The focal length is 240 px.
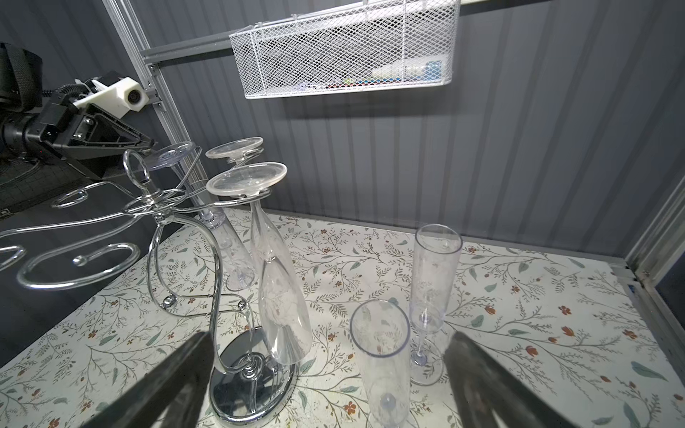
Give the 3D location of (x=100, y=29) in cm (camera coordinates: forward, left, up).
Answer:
(62.0, 59.5, 43.6)

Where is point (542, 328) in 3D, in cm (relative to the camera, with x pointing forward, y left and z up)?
(39.7, -35.3, -18.5)

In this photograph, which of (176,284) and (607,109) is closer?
(607,109)

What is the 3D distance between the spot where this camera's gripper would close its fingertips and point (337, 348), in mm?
374

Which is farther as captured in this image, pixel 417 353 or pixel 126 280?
pixel 126 280

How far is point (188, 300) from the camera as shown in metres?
0.559

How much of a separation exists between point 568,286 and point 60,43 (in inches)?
46.85

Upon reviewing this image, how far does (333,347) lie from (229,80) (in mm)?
655

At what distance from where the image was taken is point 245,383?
15.14 inches

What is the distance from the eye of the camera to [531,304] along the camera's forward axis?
431 mm

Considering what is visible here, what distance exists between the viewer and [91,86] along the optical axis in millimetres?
331

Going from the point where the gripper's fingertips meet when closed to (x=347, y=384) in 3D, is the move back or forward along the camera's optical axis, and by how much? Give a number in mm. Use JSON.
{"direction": "forward", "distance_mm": 281}

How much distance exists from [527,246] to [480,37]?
0.424m

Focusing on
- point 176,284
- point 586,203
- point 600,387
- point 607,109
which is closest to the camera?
point 600,387

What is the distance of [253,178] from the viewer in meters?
0.219

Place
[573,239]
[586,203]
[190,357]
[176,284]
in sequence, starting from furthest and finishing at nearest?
1. [176,284]
2. [573,239]
3. [586,203]
4. [190,357]

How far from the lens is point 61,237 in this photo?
592 millimetres

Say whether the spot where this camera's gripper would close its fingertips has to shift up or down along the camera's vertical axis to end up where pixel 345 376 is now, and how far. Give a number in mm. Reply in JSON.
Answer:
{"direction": "down", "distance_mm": 202}

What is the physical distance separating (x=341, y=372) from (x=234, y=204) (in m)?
0.327

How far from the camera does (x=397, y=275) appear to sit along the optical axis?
526 mm

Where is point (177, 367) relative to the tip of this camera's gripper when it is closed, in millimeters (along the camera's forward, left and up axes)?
(-22, 45, 5)

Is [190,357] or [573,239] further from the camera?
[573,239]

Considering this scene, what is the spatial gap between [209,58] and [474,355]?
2.569 feet

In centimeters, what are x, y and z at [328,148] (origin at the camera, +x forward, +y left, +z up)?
(63.7, 0.3, 15.0)

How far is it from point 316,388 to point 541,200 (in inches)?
21.89

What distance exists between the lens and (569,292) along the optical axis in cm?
43.5

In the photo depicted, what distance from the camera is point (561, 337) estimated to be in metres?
0.381
